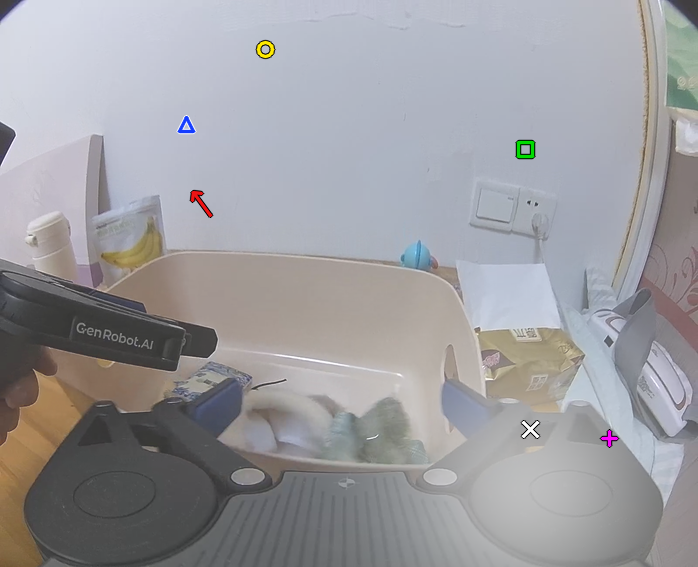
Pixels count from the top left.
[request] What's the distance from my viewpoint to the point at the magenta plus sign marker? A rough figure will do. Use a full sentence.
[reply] The camera's distance to the point at the magenta plus sign marker comes out to 60 mm.
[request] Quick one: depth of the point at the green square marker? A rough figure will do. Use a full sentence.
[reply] Relative to the camera, the point at the green square marker sits at a depth of 459 mm.
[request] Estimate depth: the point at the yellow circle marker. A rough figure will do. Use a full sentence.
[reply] In this image, the depth of the point at the yellow circle marker is roughly 412 mm.
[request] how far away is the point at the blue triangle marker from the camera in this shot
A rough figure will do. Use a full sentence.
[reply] Measured from the camera, the point at the blue triangle marker is 487 mm away.
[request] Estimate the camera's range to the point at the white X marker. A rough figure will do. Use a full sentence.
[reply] The image puts the point at the white X marker at a depth of 78 mm.
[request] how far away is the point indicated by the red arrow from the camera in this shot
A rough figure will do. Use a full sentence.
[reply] The image puts the point indicated by the red arrow at a depth of 556 mm.
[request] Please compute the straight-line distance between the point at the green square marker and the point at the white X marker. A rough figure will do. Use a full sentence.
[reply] distance from the point at the green square marker to the point at the white X marker is roughly 555 mm
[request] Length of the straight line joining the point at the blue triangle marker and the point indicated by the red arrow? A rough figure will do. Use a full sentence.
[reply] The Euclidean distance from the point at the blue triangle marker to the point indicated by the red arrow measures 137 mm.
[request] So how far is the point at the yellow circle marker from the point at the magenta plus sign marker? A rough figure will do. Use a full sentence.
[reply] The point at the yellow circle marker and the point at the magenta plus sign marker are 624 mm apart.
